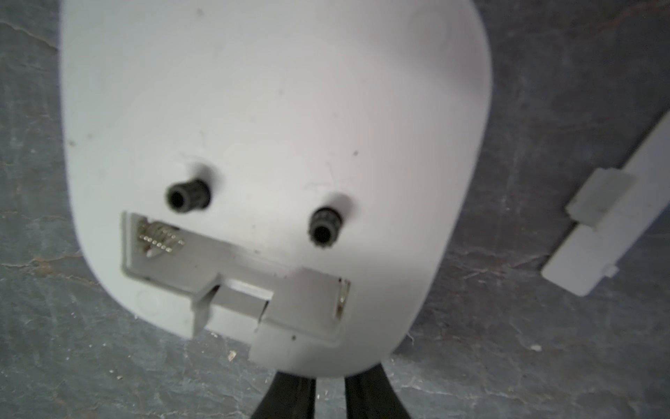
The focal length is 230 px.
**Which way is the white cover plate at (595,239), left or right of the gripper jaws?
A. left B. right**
B

